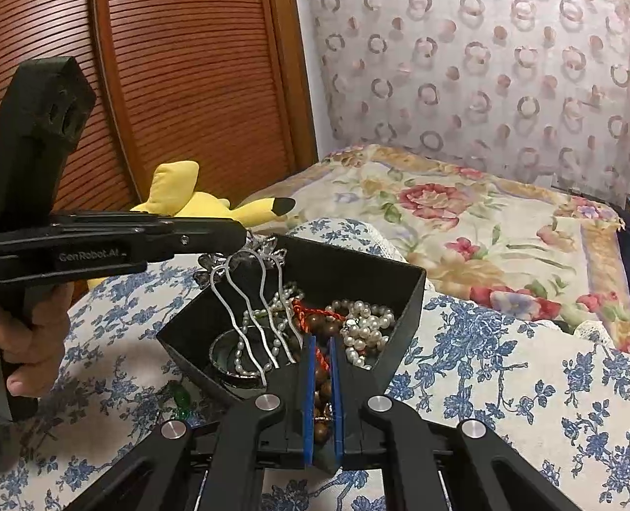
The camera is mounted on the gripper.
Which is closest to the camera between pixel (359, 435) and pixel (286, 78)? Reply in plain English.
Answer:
Pixel (359, 435) is the nearer one.
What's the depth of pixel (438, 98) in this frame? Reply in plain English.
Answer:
Roughly 160.9 cm from the viewpoint.
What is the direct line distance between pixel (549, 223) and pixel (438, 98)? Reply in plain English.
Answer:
I'd say 122.0 cm.
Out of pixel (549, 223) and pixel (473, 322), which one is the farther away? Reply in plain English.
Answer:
The more distant is pixel (549, 223).
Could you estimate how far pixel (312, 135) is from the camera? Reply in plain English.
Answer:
I'd estimate 209.4 cm.
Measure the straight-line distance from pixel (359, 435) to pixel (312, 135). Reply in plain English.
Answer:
Somewhere around 223.0 cm.
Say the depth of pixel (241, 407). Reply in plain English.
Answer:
The depth is 7.5 cm.
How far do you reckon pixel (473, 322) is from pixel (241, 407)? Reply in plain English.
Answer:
approx 19.1 cm
